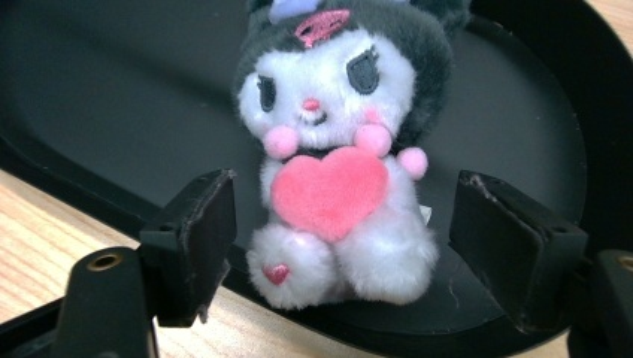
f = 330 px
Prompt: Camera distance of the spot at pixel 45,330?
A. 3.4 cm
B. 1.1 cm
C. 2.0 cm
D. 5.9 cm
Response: D. 5.9 cm

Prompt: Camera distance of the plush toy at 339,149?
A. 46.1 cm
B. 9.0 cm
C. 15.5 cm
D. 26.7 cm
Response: B. 9.0 cm

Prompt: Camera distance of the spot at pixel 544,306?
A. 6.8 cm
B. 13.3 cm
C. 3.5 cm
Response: A. 6.8 cm

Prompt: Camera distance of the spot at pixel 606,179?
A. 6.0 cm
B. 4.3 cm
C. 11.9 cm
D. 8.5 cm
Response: C. 11.9 cm

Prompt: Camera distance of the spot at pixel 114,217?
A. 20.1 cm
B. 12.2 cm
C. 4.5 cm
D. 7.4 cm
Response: B. 12.2 cm

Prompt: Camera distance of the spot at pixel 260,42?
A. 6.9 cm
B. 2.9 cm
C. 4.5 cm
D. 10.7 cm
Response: D. 10.7 cm

